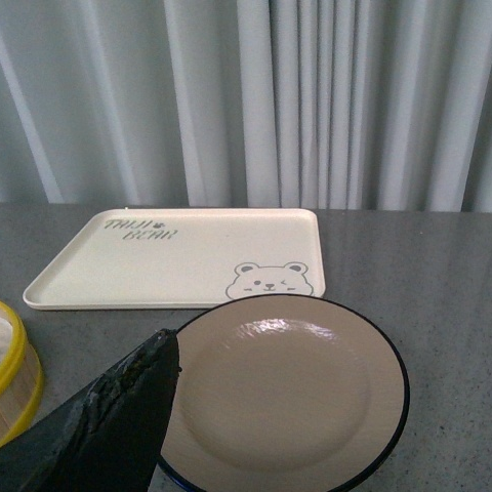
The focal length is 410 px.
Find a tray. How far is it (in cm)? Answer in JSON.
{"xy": [135, 258], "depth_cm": 59.8}
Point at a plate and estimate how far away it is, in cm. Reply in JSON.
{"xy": [291, 400], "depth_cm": 36.4}
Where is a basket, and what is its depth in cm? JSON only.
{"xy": [6, 402], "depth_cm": 32.8}
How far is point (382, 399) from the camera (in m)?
0.342
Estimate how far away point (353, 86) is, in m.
0.645
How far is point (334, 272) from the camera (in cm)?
57.6
